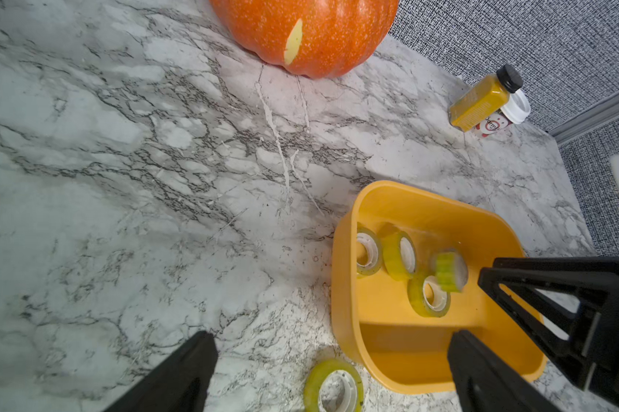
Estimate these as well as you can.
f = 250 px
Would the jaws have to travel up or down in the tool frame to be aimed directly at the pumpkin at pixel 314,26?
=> up
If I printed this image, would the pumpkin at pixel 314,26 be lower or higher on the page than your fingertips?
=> higher
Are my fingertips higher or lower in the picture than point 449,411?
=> higher
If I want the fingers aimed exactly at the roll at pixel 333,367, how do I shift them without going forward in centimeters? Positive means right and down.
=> +0.5, +11.6
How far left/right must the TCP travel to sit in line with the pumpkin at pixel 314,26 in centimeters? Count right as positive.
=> -1.2
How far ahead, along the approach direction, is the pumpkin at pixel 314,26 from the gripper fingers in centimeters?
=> 21.2
